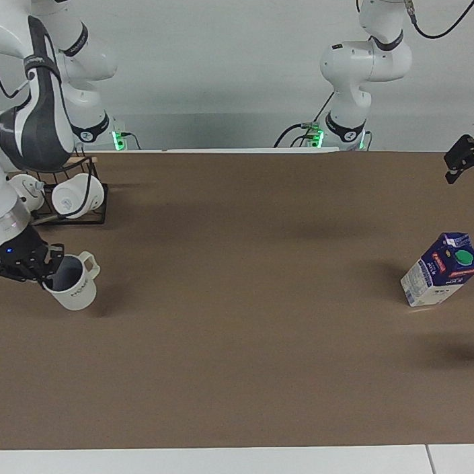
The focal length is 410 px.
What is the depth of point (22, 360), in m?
0.87
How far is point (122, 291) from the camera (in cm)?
96.7
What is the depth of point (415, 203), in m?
1.14
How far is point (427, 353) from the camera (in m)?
0.90
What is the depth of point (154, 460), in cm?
76.8
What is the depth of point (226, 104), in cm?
186.3
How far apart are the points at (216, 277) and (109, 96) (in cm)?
117.2
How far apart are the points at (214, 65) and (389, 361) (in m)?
1.32
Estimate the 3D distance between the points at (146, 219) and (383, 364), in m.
0.67
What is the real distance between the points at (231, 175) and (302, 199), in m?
0.21
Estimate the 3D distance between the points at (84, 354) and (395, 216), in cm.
85.0
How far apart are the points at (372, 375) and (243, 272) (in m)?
0.36
